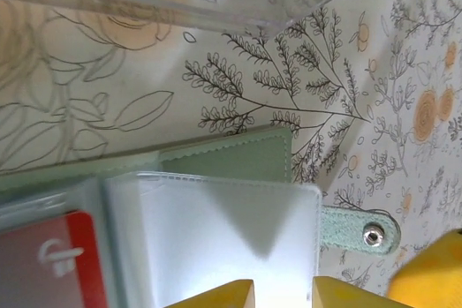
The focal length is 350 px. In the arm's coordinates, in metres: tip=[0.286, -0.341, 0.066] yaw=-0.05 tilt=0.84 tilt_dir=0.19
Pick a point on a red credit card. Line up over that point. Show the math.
Red credit card: pixel (85, 252)
Where the gripper would land: (250, 276)
Gap right in the image ≈ -0.037 m
Gap up in the image ≈ 0.015 m
Image right, in the arm's axes = (cos(yaw), sin(yaw)) = (cos(-0.05), sin(-0.05)) = (0.999, -0.050)
Image up, in the arm's axes = (-sin(yaw), cos(yaw)) = (0.050, 0.999)
Move = gap right × image right + gap up × image up = -0.037 × (0.999, -0.050) + 0.015 × (0.050, 0.999) = (-0.036, 0.017) m
New position = tip + move = (0.286, -0.341) + (-0.036, 0.017) = (0.250, -0.324) m
Length of the move = √((-0.036)² + 0.017²) = 0.040 m
Lined up before moving (within 0.02 m)? 0.040 ≥ 0.02, so no
